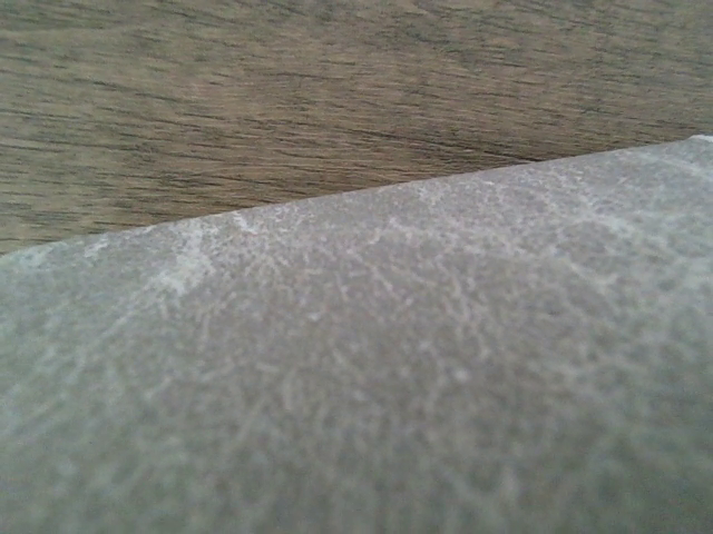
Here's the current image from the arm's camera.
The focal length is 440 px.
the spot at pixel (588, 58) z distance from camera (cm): 8.7
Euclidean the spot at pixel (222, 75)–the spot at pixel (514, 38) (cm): 5.6
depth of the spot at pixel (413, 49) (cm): 8.1
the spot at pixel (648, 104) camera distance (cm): 9.2
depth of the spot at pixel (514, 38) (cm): 8.4
